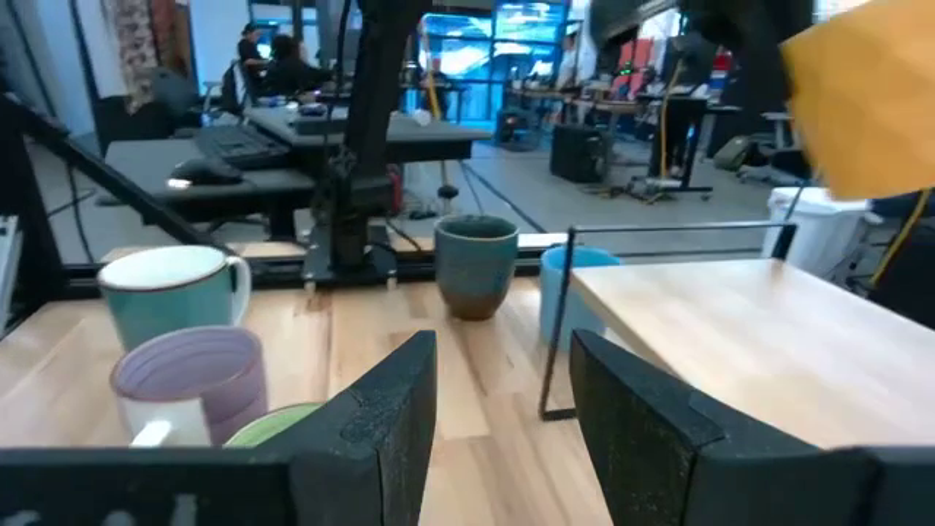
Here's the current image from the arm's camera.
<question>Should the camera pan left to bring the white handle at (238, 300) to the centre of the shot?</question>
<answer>yes</answer>
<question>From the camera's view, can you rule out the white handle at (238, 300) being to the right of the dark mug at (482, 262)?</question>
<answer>yes</answer>
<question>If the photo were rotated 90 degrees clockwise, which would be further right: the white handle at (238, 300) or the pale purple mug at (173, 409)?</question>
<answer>the white handle</answer>
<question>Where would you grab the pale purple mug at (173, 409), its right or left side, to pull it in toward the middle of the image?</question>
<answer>right</answer>
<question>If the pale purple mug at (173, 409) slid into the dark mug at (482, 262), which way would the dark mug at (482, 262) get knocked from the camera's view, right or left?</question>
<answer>right</answer>
